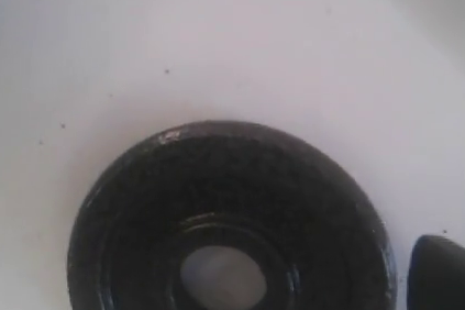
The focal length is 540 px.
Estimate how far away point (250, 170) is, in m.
0.14
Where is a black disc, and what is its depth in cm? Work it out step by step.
Position in the image: (242, 187)
Edges: (68, 277), (394, 277)
Span in the image = 394 - 68 = 326 px
True span ≈ 8.8 cm
Distance = focal length × true span / span in the image = 540 × 8.8 / 326 = 14.6 cm
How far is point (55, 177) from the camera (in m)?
0.16
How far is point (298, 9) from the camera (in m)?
0.14
